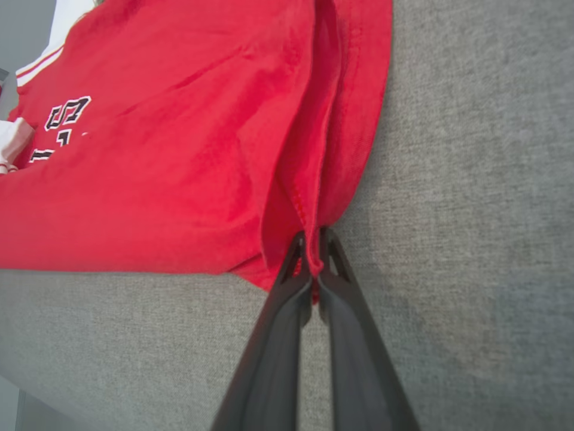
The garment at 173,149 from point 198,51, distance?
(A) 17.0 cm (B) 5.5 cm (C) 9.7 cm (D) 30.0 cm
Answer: (B) 5.5 cm
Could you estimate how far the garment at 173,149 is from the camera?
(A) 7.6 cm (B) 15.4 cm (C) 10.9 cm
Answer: (B) 15.4 cm
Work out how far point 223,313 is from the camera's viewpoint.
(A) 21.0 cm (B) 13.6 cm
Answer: (B) 13.6 cm
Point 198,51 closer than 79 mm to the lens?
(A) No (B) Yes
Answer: (A) No
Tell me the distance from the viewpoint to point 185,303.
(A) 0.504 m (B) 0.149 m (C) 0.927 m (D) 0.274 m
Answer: (B) 0.149 m
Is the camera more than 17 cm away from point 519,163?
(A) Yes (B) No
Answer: (B) No
